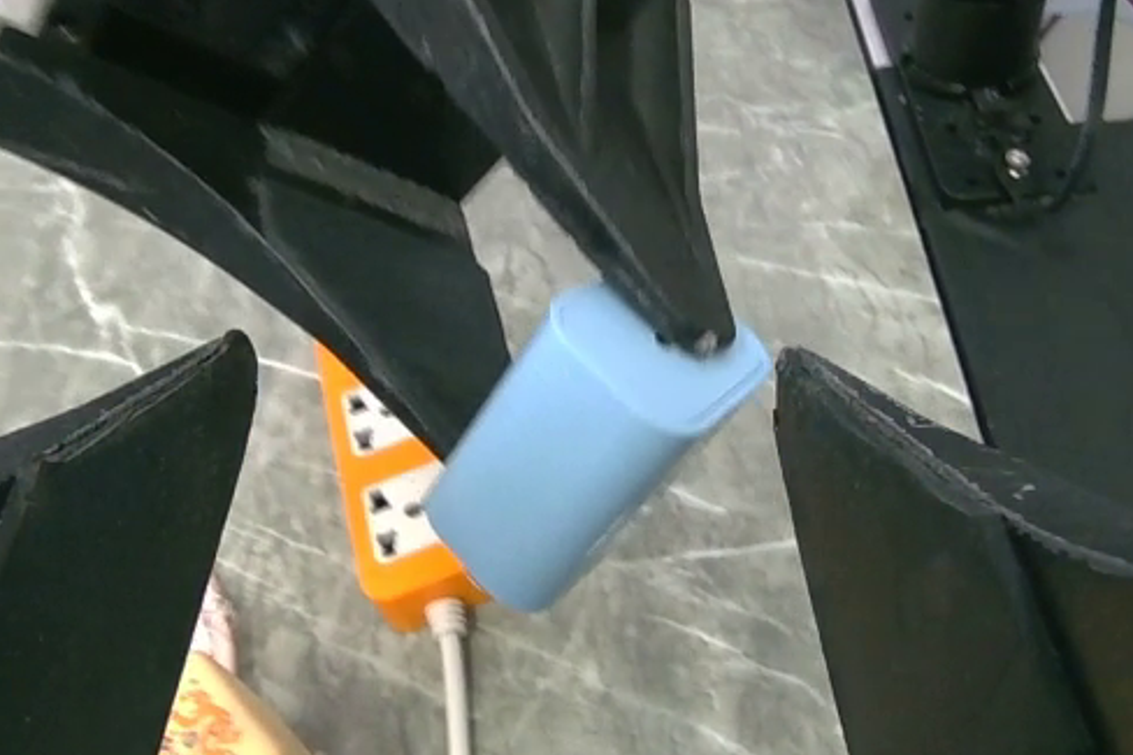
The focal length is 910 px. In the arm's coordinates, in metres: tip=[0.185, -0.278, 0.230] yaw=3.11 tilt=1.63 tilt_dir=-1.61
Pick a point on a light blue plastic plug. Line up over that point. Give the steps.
Light blue plastic plug: at (600, 407)
Spot straight below the gripper: (666, 747)
Error right in the image ≈ 0.018 m, after correcting for the viewing angle (in raw pixels, the point is left of the landing spot)
Error up in the image ≈ -0.021 m, after correcting for the viewing angle (in raw pixels, the point is above the landing spot)
Image right, in the arm's axes = (cos(yaw), sin(yaw)) = (cos(3.11), sin(3.11)) = (-1.000, 0.032)
Image up, in the arm's axes = (-sin(yaw), cos(yaw)) = (-0.032, -1.000)
Move = error right * image right + error up * image up = 0.018 * (-1.000, 0.032) + (-0.021) * (-0.032, -1.000) = (-0.017, 0.022) m
New position = tip + move = (0.185, -0.278) + (-0.017, 0.022) = (0.168, -0.256) m
Distance to move = sqrt((-0.017)^2 + 0.022^2) = 0.028 m
Lined up already (within 0.02 m)? 0.028 >= 0.02, so no
